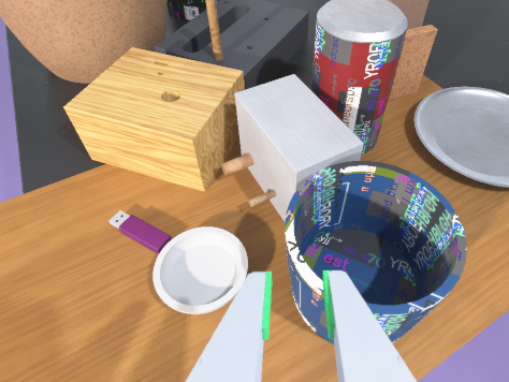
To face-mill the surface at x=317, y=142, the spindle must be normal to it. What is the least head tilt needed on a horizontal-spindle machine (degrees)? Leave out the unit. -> 90
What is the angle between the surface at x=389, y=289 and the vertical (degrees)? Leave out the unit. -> 90
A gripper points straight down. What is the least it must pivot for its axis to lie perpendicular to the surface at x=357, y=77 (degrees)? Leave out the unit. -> 90
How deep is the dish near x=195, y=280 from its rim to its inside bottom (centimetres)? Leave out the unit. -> 1.1
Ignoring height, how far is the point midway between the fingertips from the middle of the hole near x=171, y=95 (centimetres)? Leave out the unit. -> 21.9
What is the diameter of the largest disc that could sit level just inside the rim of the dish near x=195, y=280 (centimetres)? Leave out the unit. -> 5.5
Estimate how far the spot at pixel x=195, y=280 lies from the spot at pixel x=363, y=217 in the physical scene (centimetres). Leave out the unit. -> 12.6
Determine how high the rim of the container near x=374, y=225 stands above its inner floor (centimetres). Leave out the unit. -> 6.6
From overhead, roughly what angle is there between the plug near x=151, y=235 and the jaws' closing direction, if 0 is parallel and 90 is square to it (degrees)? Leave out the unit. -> 30
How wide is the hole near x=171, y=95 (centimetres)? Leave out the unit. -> 1.6
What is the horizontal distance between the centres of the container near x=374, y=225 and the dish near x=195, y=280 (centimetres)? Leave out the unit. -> 10.6
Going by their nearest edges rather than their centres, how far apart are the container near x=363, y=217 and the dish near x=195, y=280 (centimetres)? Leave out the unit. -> 2.9
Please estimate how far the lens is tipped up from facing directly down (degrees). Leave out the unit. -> 39
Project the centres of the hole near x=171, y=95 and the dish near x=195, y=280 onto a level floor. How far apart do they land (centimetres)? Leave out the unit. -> 13.1
